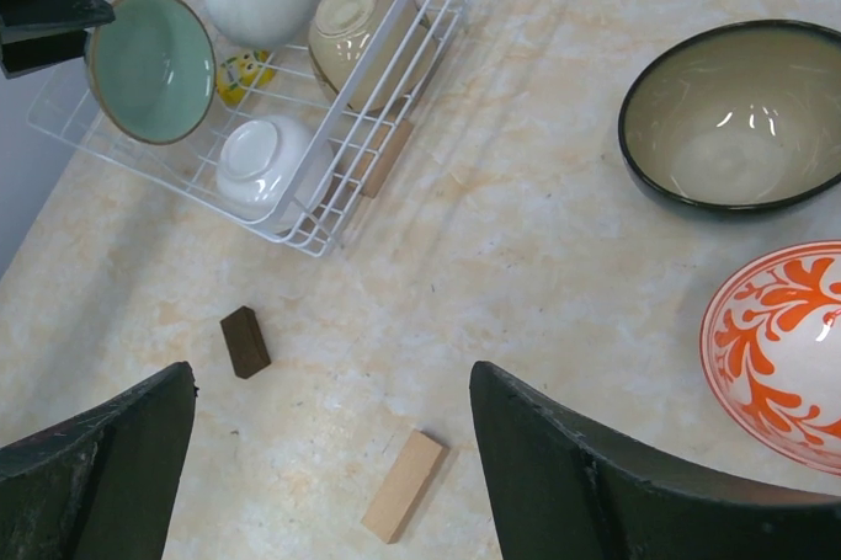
**To put the orange-patterned bowl at (786, 314) at the image centre by turning the camera, should the camera turn right or left?**
right

**Using clock directions with 12 straight ahead, is the dark bowl at (743, 120) nearer 3 o'clock or 9 o'clock for someone behind the camera facing the same way?**
3 o'clock

**Suppose someone pokes the orange-patterned bowl at (786, 314) so it slides left in the picture; does it go toward the centre or away from the centre of the frame?**
toward the centre

